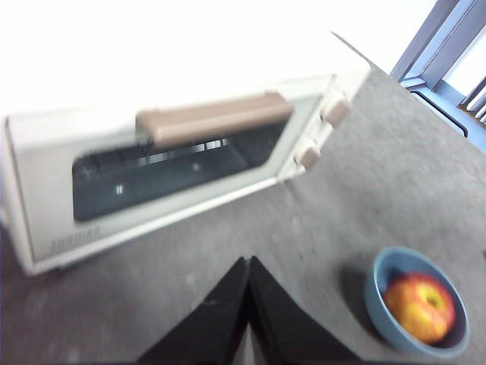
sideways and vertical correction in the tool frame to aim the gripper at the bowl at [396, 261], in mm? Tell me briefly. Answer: Shift 184 mm right and 175 mm down.
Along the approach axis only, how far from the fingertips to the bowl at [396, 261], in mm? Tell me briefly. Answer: 270 mm or so.
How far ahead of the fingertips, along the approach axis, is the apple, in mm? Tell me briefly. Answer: 205 mm forward.
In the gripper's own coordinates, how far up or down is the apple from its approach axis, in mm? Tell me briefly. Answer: Offset is 181 mm down.
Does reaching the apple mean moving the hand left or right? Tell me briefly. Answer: Right, as far as I can tell.
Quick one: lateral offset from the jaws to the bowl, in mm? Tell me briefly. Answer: Approximately 184 mm right.
